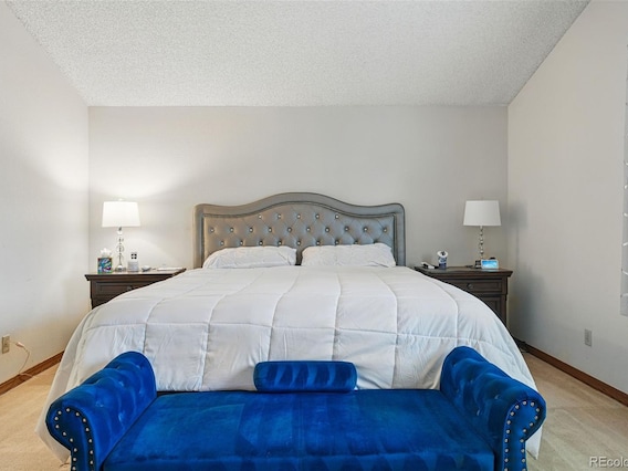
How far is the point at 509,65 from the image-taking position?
12.5 ft

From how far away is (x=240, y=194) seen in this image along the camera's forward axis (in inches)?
171

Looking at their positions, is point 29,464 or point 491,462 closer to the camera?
point 491,462

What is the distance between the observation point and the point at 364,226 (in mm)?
4278

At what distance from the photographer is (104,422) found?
1.37 meters

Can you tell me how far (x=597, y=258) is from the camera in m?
2.99

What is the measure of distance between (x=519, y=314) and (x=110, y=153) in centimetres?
431

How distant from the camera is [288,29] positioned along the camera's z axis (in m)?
3.36

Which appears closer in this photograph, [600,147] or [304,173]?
[600,147]

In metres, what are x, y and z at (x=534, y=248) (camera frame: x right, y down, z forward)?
(1.98, 0.11, 3.90)

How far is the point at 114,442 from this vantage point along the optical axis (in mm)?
1405

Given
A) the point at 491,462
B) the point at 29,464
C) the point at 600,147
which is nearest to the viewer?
the point at 491,462

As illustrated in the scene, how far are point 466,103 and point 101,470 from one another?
423cm

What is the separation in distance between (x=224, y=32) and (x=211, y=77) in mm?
589

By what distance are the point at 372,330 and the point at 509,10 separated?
273 centimetres

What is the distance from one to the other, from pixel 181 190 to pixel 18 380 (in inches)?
82.8

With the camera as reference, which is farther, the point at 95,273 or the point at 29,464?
the point at 95,273

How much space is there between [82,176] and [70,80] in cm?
88

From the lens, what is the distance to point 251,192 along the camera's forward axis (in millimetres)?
4338

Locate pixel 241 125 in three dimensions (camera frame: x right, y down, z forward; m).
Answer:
(-0.73, -1.11, 4.34)

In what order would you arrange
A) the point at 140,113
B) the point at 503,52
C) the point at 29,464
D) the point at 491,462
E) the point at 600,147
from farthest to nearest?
the point at 140,113, the point at 503,52, the point at 600,147, the point at 29,464, the point at 491,462

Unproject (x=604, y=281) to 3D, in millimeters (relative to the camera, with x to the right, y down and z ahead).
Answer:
(1946, 308, 2921)

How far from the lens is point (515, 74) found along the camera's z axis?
3.92m
